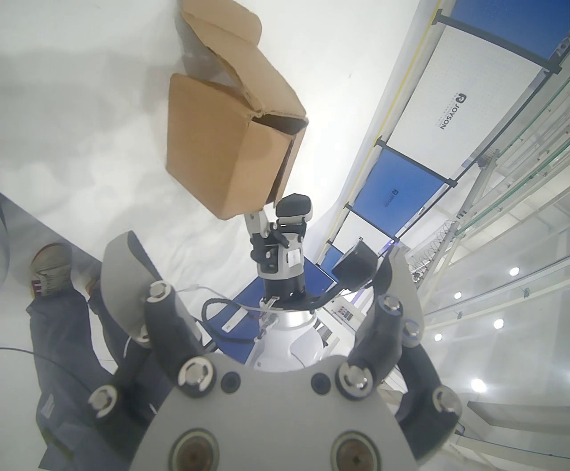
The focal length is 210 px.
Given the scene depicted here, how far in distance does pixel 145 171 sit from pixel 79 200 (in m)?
0.054

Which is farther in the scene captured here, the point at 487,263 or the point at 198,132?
the point at 487,263

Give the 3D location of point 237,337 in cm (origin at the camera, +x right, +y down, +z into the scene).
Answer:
(-11.5, 30.0, 61.8)

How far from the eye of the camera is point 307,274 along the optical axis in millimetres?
744

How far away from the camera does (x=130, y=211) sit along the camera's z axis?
0.647 ft

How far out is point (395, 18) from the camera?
0.311 metres

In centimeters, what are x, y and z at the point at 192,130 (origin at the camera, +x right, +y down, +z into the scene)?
(-6.4, -7.9, 15.8)

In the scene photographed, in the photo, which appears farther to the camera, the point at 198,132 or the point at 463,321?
the point at 463,321

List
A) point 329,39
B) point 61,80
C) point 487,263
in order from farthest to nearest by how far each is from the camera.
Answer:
point 487,263
point 329,39
point 61,80

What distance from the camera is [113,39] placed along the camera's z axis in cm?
11.3

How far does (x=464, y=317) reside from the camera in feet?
15.635

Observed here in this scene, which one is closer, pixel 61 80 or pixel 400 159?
pixel 61 80

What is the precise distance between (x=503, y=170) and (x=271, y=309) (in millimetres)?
7508

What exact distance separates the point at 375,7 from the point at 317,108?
14.6 cm

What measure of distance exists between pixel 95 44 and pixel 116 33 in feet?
0.045

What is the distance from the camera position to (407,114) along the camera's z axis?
2.626 m

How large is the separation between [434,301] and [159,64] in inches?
302.09

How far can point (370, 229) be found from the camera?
4136 millimetres

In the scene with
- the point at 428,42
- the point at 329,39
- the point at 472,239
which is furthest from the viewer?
the point at 472,239

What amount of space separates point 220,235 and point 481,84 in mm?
3061

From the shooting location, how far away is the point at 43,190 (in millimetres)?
134

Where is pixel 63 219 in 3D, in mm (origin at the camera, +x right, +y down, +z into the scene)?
(-165, -12, 156)

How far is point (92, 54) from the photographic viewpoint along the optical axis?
0.111m
